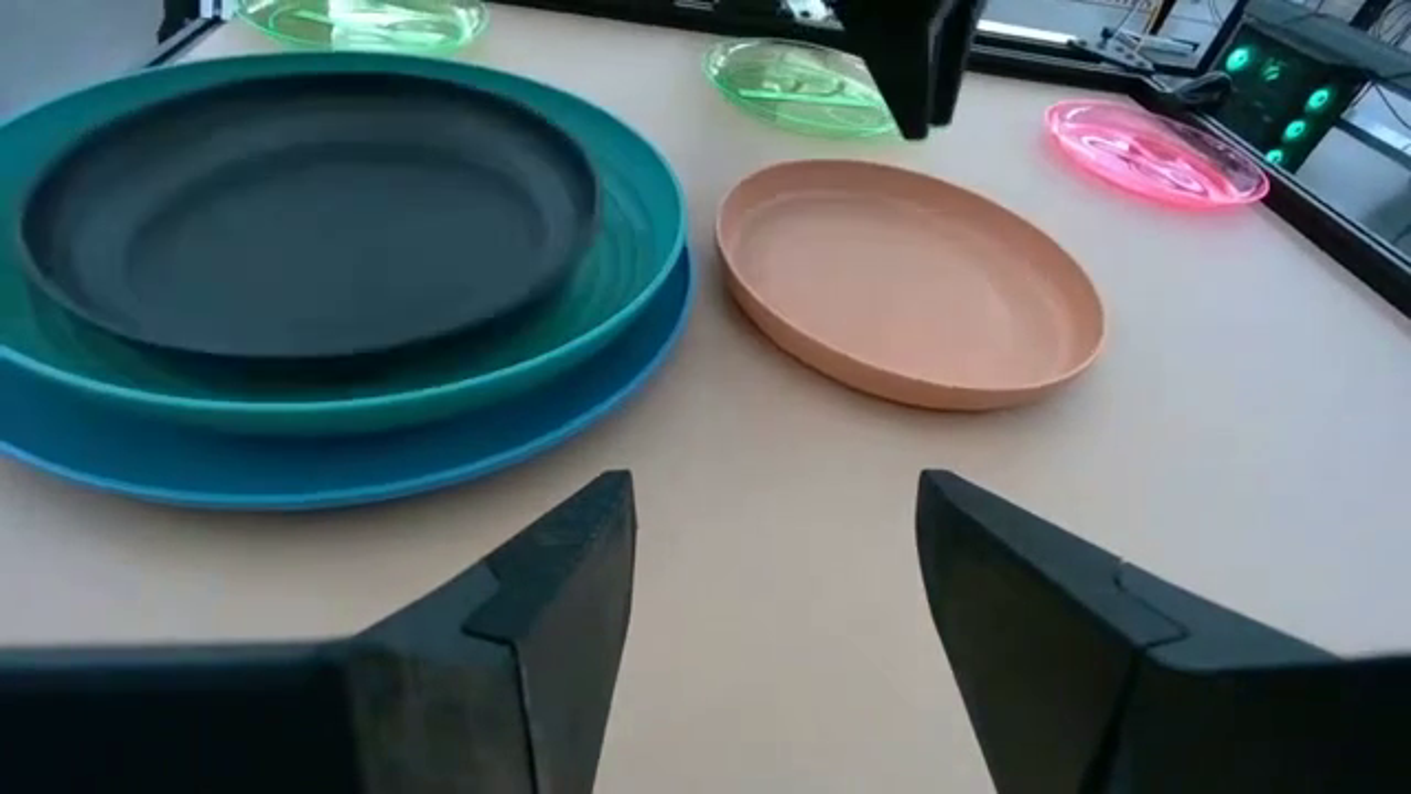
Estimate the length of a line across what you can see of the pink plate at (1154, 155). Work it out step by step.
True size ≈ 16.2 cm
Opposite edges: (1045, 117), (1263, 195)
Size in the image = √((1263 − 1045)² + (195 − 117)²) = 232 px
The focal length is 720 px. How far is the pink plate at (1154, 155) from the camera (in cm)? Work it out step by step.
Depth = focal length × true size ÷ size in the image = 720 × 16.2 ÷ 232 = 50.3 cm
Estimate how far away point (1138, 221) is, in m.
0.465
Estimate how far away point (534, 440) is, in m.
0.221
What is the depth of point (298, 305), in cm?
25.6
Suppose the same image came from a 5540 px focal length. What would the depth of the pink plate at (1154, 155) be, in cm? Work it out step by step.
Depth = focal length × true size ÷ size in the image = 5540 × 16.2 ÷ 232 = 386.8 cm
